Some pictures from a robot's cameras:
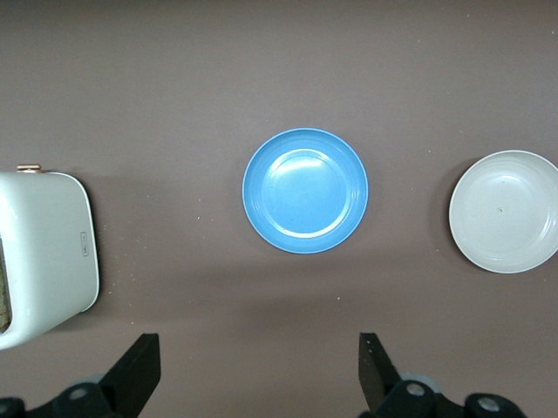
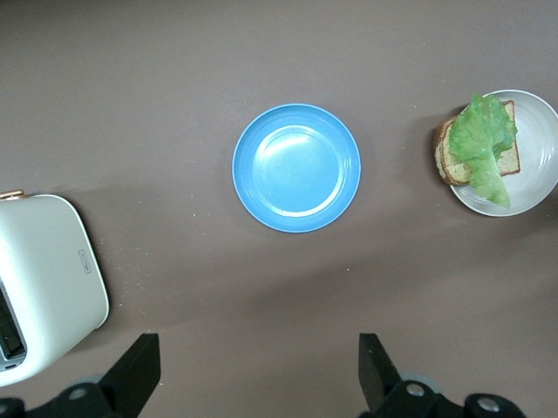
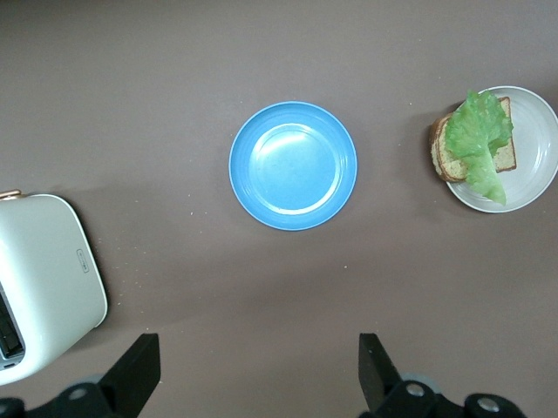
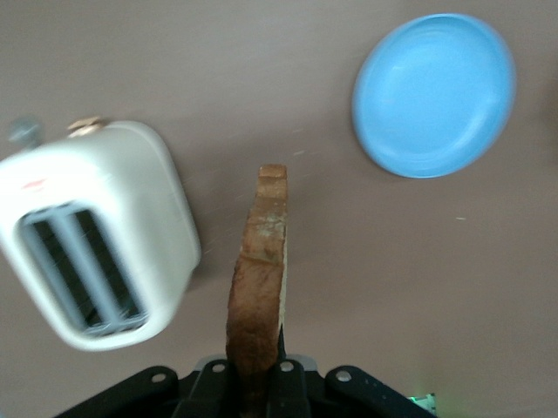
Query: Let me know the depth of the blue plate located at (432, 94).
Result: Looks like 43.6 centimetres.
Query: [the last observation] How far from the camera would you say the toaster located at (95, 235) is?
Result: It's roughly 33.5 centimetres from the lens.
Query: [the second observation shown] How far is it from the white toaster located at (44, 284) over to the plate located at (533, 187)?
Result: Estimated: 72.8 centimetres.
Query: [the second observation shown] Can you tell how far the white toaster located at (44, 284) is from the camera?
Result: 41.8 centimetres.
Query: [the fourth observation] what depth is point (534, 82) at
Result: Estimated at 44.7 centimetres.
